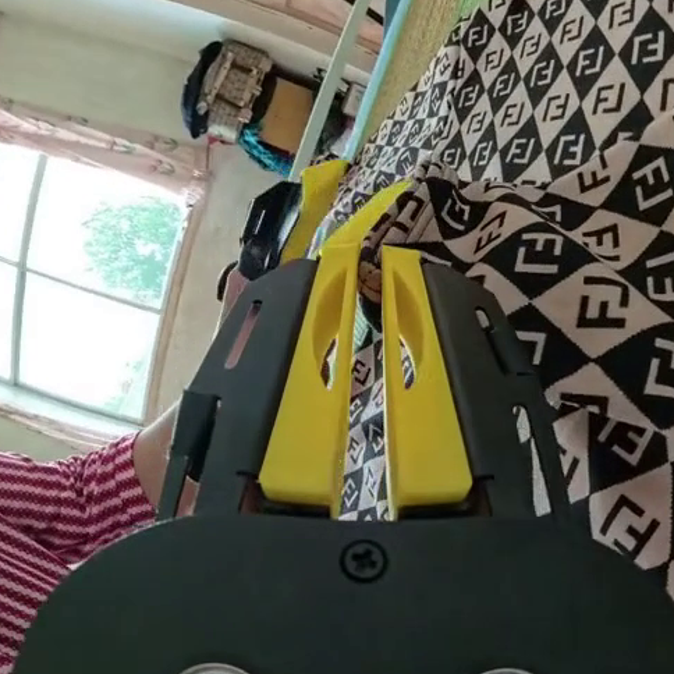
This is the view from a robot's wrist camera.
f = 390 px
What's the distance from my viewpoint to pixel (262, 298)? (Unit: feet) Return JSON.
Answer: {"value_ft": 0.3}
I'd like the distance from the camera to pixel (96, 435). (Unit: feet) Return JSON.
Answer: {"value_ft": 10.7}
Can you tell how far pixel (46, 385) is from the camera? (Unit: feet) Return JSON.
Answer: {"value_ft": 10.8}
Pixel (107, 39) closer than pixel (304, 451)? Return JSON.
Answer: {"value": false}
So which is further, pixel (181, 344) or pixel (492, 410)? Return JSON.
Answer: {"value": "pixel (181, 344)"}
